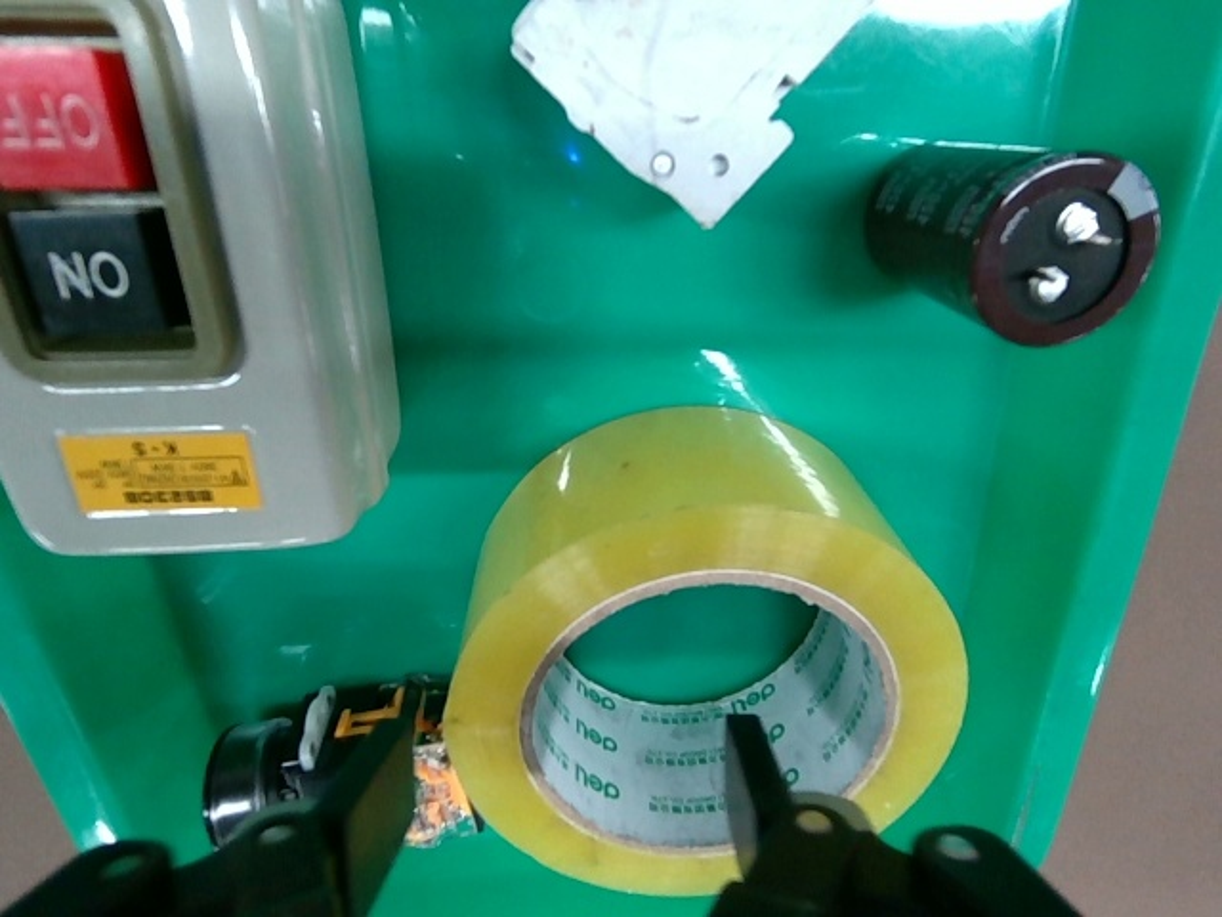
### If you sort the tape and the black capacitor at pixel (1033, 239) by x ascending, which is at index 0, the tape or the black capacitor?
the tape

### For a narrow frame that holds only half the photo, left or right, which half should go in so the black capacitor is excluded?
left

